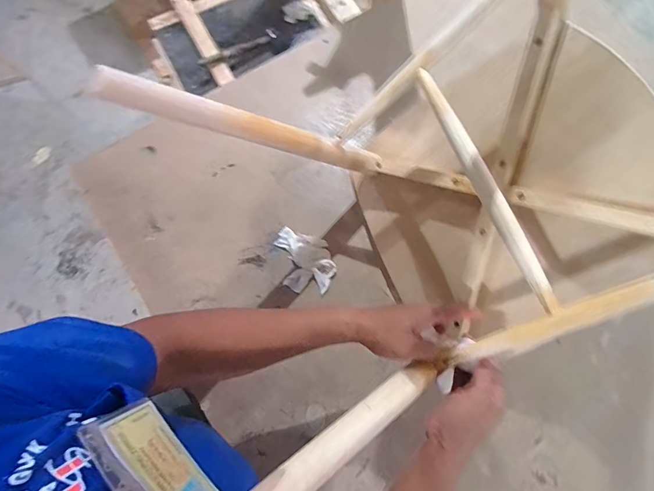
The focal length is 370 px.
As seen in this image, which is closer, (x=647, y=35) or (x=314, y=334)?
(x=314, y=334)

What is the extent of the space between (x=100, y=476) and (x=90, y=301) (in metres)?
0.588

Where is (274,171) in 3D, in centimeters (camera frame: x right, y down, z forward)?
(-10.7, -15.5, 78.3)

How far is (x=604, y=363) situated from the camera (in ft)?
2.061

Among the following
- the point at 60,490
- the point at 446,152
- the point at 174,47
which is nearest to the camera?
the point at 60,490

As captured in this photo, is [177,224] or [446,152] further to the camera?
[177,224]

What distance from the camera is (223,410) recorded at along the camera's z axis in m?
0.655

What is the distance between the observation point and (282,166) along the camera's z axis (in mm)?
780

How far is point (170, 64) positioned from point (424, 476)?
4.851ft

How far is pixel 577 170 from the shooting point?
466 millimetres

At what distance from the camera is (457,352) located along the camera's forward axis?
472mm

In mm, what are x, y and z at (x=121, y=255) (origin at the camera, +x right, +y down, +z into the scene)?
(-395, 18, 757)

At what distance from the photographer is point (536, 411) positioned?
626 millimetres

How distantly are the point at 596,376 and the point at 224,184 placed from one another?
0.795 metres

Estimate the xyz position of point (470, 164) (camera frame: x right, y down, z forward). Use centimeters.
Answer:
(17.7, -10.0, 44.4)

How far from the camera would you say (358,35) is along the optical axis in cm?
93.2

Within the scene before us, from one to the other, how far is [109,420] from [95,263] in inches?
23.28

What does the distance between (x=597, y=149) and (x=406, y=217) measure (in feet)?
0.967

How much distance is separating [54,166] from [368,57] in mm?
1620

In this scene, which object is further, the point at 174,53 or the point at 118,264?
the point at 174,53

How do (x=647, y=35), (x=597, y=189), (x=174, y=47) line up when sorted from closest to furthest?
(x=597, y=189), (x=174, y=47), (x=647, y=35)

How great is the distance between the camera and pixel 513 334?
422 mm

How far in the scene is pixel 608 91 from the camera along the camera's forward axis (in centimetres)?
43.1
